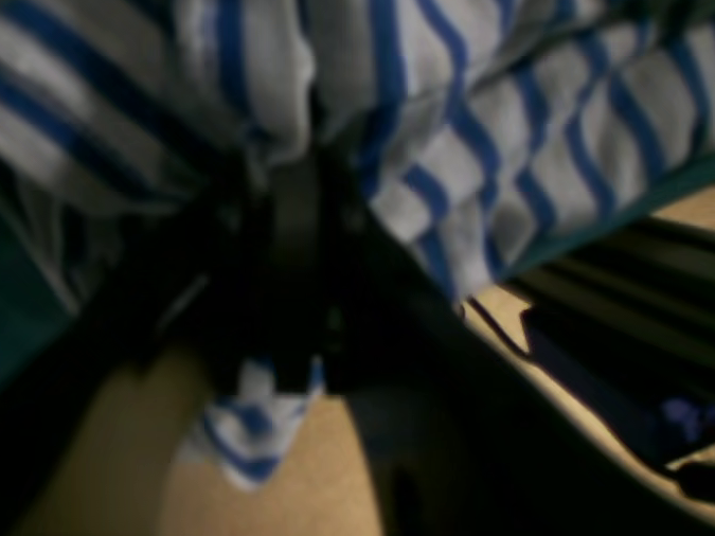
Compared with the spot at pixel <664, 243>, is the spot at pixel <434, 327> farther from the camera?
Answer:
No
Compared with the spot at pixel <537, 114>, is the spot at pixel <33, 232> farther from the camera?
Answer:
No
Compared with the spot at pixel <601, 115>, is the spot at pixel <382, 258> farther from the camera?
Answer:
No
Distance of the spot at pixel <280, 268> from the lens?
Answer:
9.5 centimeters
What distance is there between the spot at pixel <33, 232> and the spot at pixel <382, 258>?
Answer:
9.6 centimeters
